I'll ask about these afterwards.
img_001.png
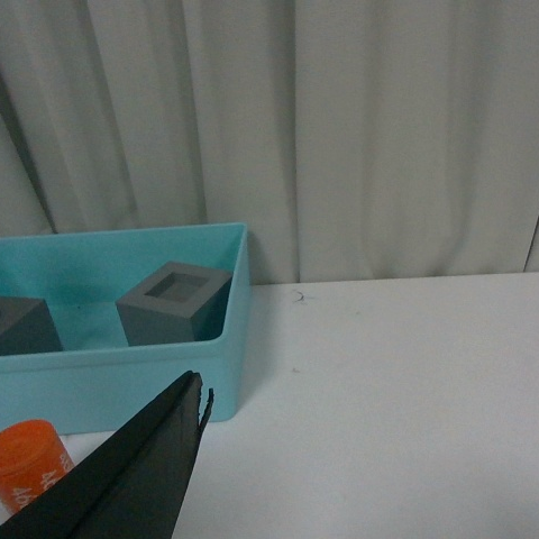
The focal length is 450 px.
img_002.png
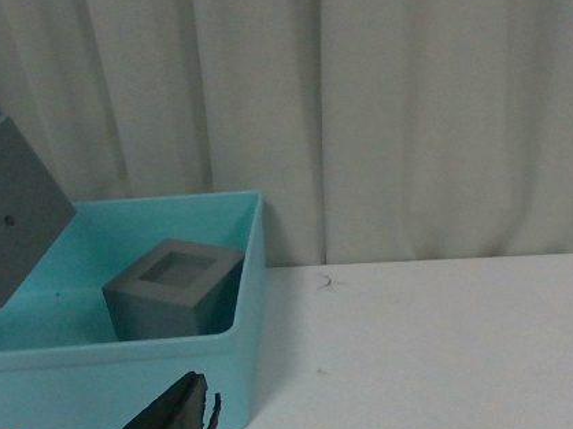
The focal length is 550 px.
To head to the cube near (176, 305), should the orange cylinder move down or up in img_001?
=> up
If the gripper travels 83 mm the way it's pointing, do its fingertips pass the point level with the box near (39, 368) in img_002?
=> nope
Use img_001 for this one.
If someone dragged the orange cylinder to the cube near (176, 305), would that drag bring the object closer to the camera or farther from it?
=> farther
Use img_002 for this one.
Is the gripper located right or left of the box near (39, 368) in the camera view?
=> right
